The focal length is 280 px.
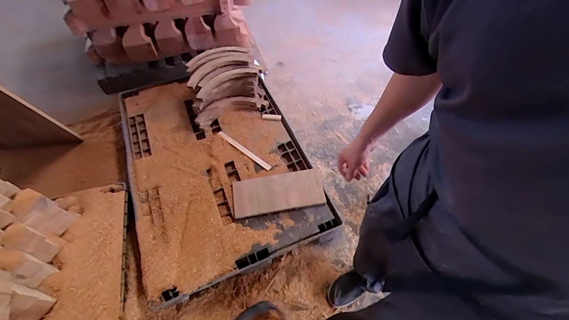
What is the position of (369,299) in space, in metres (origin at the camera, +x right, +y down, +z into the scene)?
(0.363, 0.595, 1.185)

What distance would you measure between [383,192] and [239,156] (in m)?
0.927

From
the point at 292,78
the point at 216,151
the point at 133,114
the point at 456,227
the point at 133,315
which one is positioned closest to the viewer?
the point at 456,227

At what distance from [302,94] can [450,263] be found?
1586mm

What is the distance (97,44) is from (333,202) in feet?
5.360

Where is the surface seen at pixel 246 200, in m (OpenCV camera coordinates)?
(-0.167, 0.180, 1.232)

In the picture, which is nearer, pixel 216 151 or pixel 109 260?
pixel 109 260

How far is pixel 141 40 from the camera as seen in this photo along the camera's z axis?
1735 millimetres

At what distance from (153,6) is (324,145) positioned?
120.2 cm

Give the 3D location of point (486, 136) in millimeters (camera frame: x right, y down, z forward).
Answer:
(170, -20, 234)

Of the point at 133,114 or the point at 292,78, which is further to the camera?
the point at 292,78

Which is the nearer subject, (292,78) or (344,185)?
(344,185)

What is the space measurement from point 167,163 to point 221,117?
15.09 inches

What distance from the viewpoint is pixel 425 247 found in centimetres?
44.4

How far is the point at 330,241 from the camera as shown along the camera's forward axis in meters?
1.325

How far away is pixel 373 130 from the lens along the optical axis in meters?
0.618

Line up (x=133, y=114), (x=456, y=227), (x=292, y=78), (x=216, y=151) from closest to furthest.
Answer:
1. (x=456, y=227)
2. (x=216, y=151)
3. (x=133, y=114)
4. (x=292, y=78)

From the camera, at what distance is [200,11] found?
160.1 cm

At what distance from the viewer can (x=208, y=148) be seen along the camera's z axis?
1454 millimetres

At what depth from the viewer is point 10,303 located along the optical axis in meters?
0.774

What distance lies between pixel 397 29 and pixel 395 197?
29.2cm

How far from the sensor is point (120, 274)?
1.078 m

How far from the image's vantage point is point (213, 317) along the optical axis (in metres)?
1.129
